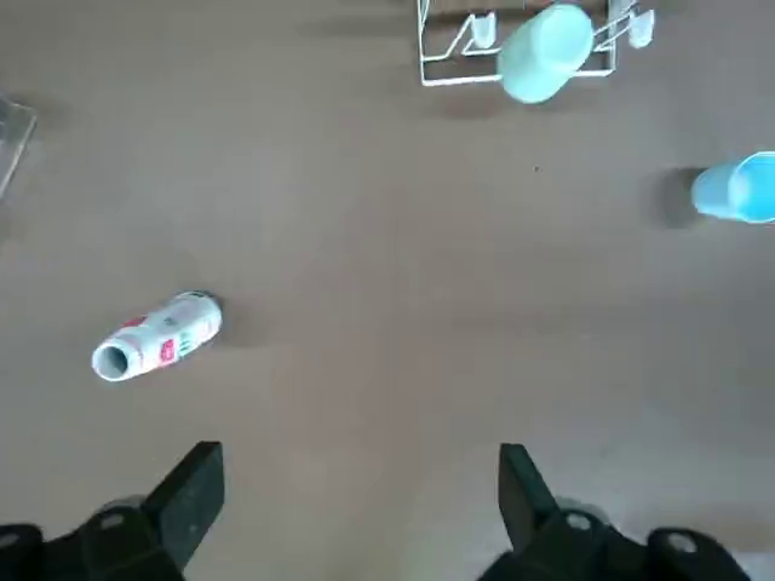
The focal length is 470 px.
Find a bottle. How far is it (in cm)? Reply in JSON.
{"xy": [154, 339], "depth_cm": 45.9}
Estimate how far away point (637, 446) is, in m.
0.650
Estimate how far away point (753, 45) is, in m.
0.559
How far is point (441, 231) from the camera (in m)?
0.594
